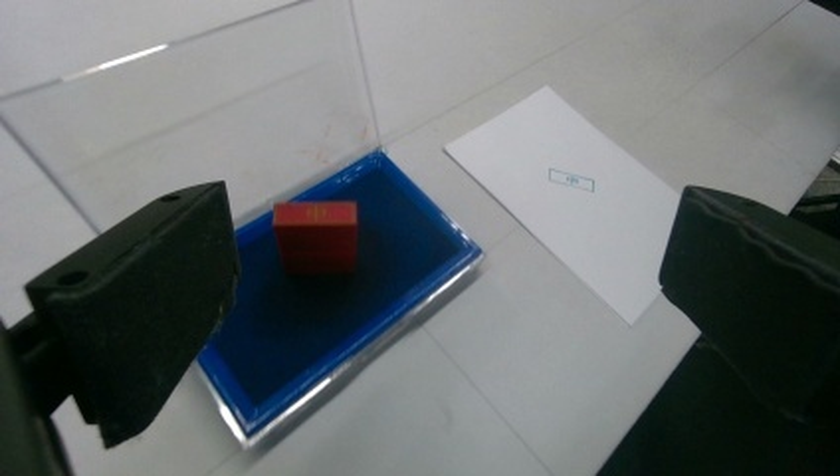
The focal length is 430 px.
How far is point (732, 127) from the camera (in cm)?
32.7
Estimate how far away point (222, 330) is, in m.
0.181
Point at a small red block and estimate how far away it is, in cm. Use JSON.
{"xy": [317, 237], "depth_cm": 17.8}
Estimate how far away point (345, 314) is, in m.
0.192
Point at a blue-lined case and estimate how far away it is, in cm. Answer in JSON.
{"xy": [341, 306], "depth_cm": 19.4}
